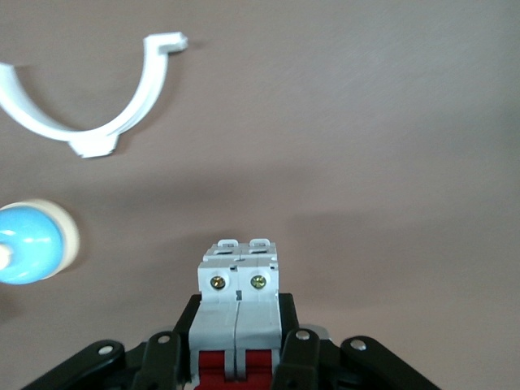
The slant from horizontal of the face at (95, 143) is 21 degrees.
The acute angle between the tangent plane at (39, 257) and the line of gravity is 50 degrees.
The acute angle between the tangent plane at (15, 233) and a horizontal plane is 31 degrees.
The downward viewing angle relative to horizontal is 79 degrees.
